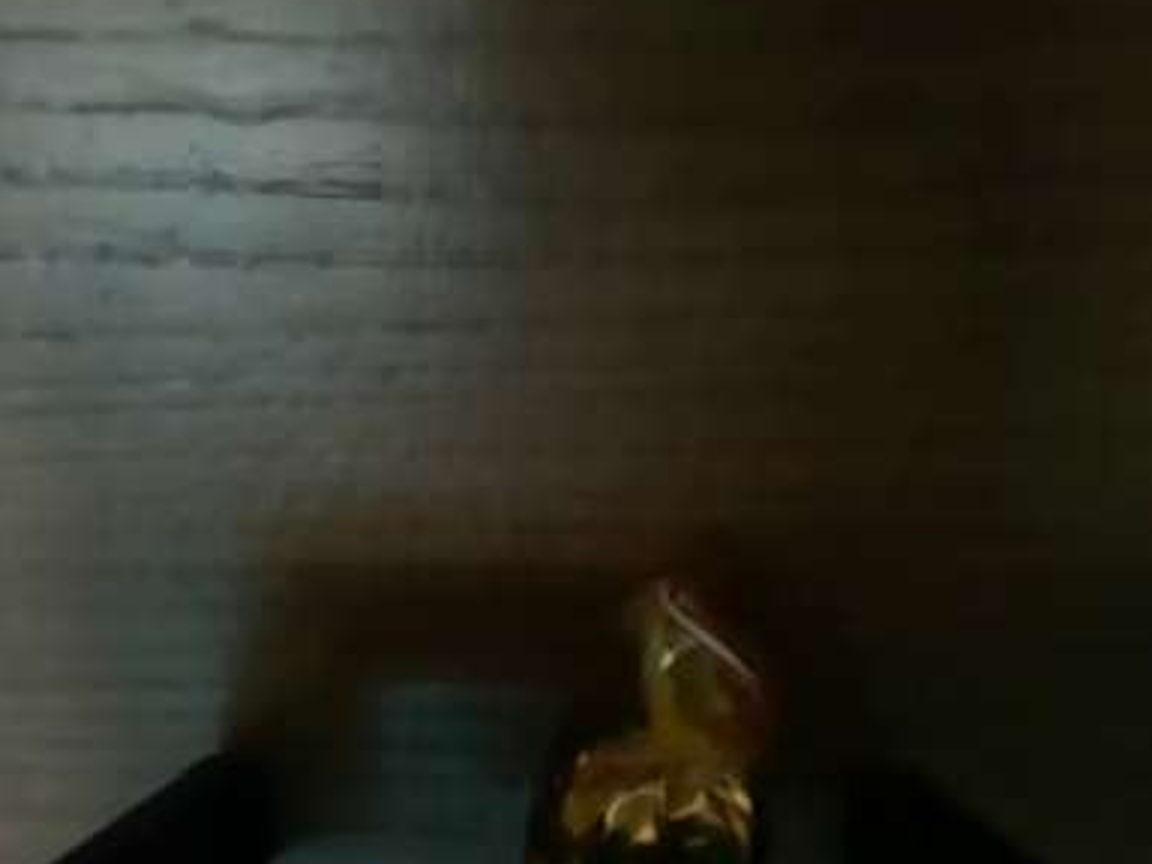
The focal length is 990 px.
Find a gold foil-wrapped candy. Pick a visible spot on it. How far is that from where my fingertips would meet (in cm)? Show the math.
Where the fingertips would meet: pixel (570, 761), depth: about 9.9 cm
Gold foil-wrapped candy: pixel (643, 814), depth: about 8.0 cm
Forward = object depth - fingertip depth = 8.0 - 9.9 = -1.9 cm
Right of the fingertips: about 0.6 cm
Down from the fingertips: about -0.2 cm
Total distance = sqrt(forward^2 + right^2 + down^2) = sqrt((-1.9)^2 + 0.6^2 + (-0.2)^2) = 2.0 cm
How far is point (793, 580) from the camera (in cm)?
9.0
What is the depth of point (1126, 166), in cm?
7.9
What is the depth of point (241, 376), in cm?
8.4
